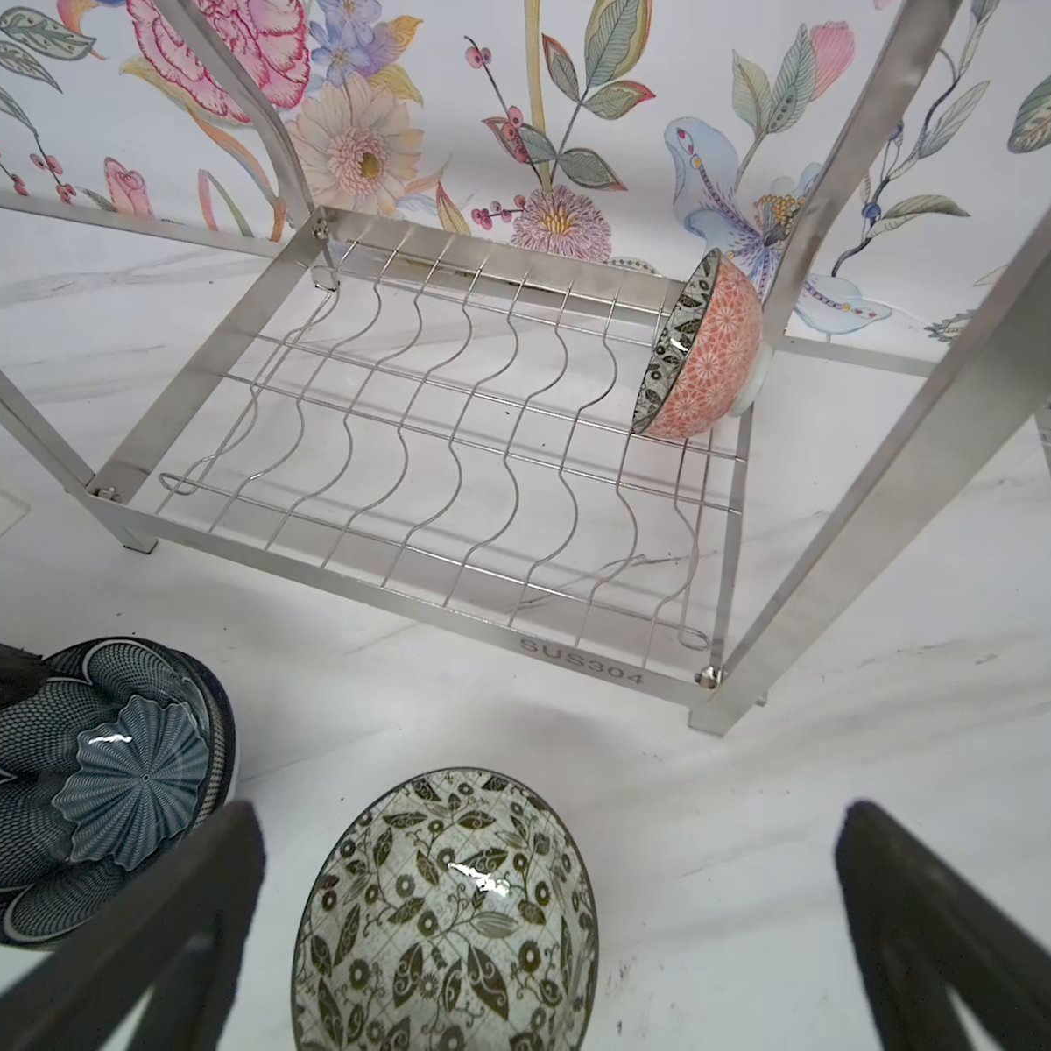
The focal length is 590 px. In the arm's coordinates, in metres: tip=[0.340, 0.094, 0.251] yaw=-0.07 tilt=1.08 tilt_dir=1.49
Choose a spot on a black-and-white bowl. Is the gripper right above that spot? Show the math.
Black-and-white bowl: at (445, 918)
Going straight down, the gripper lands at: (532, 900)
Offset right in the picture ≈ -0.040 m
Offset up in the picture ≈ -0.006 m
Picture right, in the arm's axes = (cos(yaw), sin(yaw)) = (cos(-0.07), sin(-0.07)) = (0.998, -0.070)
Picture up, in the arm's axes = (-sin(yaw), cos(yaw)) = (0.070, 0.998)
Move = offset right × picture right + offset up × picture up = -0.040 × (0.998, -0.070) + (-0.006) × (0.070, 0.998) = (-0.040, -0.003) m
Goal = tip + move = (0.340, 0.094) + (-0.040, -0.003) = (0.300, 0.091) m
Distance to move = √((-0.040)² + (-0.003)²) = 0.040 m
Lined up (within 0.02 m)? 0.040 ≥ 0.02, so no
